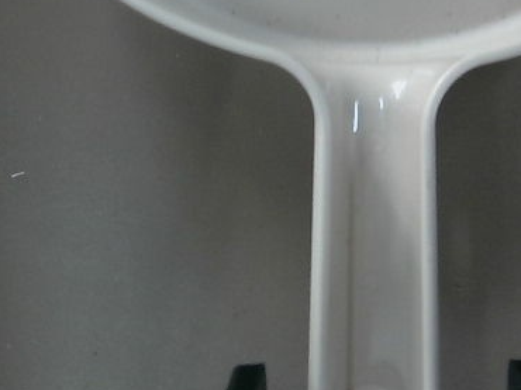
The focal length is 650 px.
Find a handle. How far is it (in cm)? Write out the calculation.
Position in the image: (372, 335)
Edges: (311, 281), (435, 282)
Size in the image = √((435 − 311)² + (282 − 281)²) = 124 px
Real size ≈ 3.2 cm
Distance from the camera = focal length × real size ÷ size in the image = 650 × 3.2 ÷ 124 = 16.8 cm
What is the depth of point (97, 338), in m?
0.237
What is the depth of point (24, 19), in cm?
23.5
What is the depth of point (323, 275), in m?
0.172
